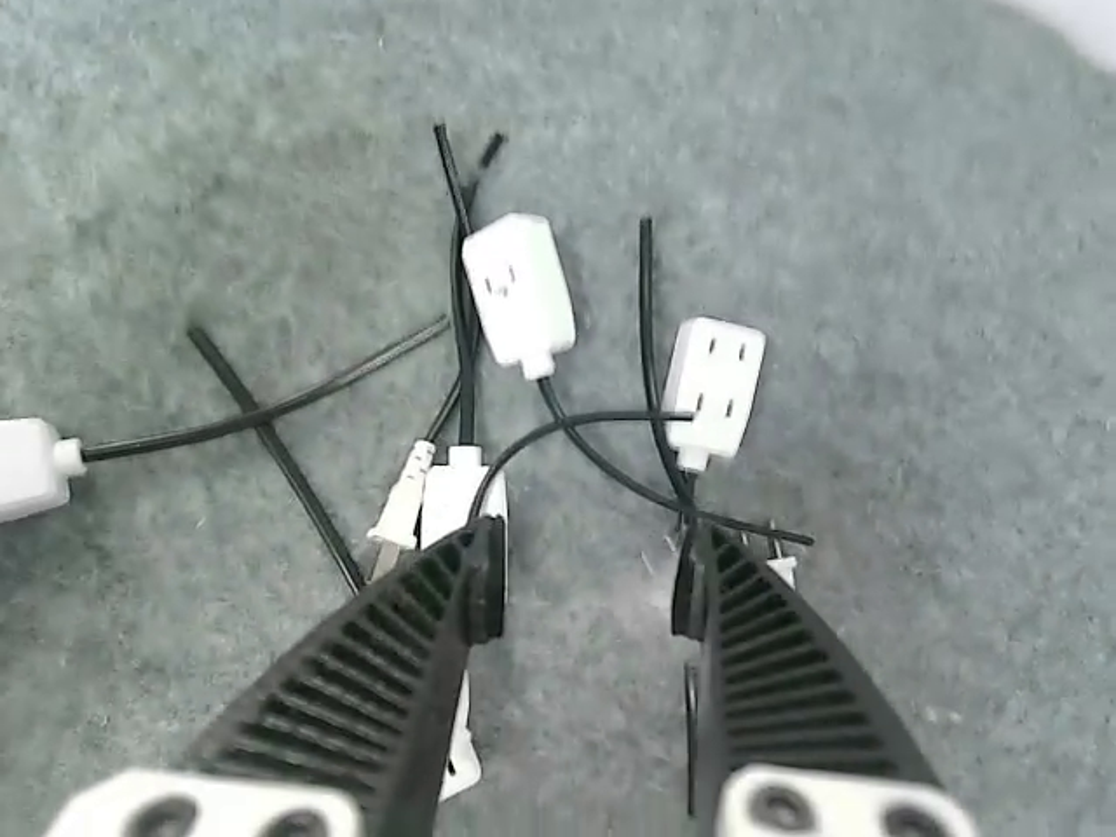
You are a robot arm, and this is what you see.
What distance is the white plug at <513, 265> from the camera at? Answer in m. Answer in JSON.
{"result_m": 0.281}
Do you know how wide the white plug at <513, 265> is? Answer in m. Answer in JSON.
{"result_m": 0.034}
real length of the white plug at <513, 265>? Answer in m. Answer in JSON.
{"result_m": 0.058}
